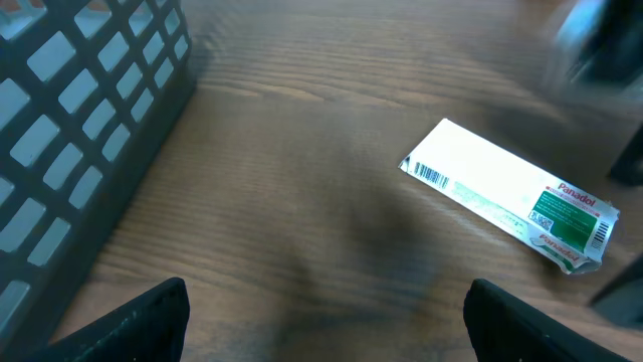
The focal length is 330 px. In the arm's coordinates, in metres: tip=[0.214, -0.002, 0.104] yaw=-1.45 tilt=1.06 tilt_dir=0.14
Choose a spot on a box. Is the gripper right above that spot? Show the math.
Box: at (557, 217)
Spot straight below the gripper: (328, 349)
Error right in the image ≈ 0.145 m
Error up in the image ≈ 0.071 m
Image right, in the arm's axes = (cos(yaw), sin(yaw)) = (cos(-1.45), sin(-1.45)) = (0.121, -0.993)
Image up, in the arm's axes = (-sin(yaw), cos(yaw)) = (0.993, 0.121)
Move = error right × image right + error up × image up = 0.145 × (0.121, -0.993) + 0.071 × (0.993, 0.121) = (0.088, -0.135) m
Goal = tip + move = (0.214, -0.002) + (0.088, -0.135) = (0.302, -0.137) m
Distance to move = √(0.088² + (-0.135)²) = 0.161 m
Lined up (within 0.02 m)? 0.161 ≥ 0.02, so no
